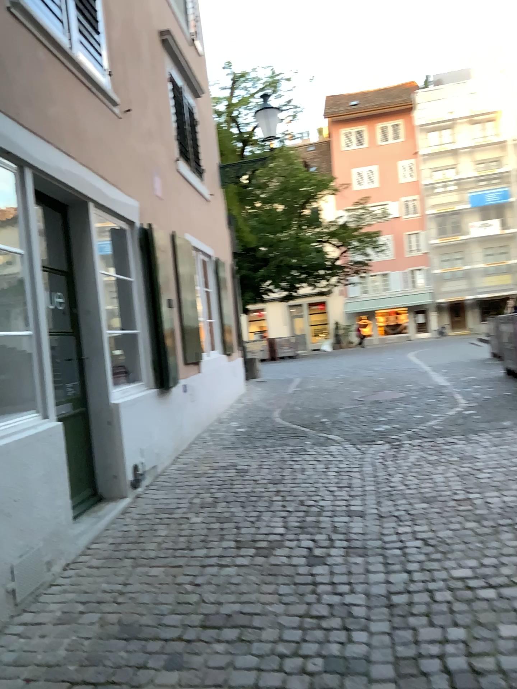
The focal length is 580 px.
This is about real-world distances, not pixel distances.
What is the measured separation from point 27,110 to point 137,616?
2806 millimetres

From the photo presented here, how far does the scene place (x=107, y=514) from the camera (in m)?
4.02

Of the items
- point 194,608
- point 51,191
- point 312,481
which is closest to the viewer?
point 194,608

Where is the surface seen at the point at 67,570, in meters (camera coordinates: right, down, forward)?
(-1.03, 1.27, 3.14)

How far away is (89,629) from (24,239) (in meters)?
2.08

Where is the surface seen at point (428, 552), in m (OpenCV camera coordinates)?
(0.89, 1.13, 3.02)

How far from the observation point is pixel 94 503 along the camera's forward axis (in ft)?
13.7

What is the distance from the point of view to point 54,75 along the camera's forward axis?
3.85 metres

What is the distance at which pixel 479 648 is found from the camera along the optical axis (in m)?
2.14

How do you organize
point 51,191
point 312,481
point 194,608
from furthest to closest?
1. point 312,481
2. point 51,191
3. point 194,608

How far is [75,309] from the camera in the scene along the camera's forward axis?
13.8ft

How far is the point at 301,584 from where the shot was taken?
2.83m

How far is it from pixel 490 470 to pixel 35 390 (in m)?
3.03

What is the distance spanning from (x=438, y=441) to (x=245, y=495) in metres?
1.74

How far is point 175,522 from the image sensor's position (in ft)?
12.5

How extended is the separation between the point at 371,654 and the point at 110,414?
2.65 meters

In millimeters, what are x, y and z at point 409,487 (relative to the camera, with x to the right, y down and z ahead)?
(1060, 1048, 4027)

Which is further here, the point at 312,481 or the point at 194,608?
the point at 312,481

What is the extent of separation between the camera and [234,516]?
3.82 m

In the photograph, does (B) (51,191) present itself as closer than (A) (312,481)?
Yes

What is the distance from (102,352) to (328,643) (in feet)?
8.86

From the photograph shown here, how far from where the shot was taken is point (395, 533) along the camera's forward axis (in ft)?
10.8
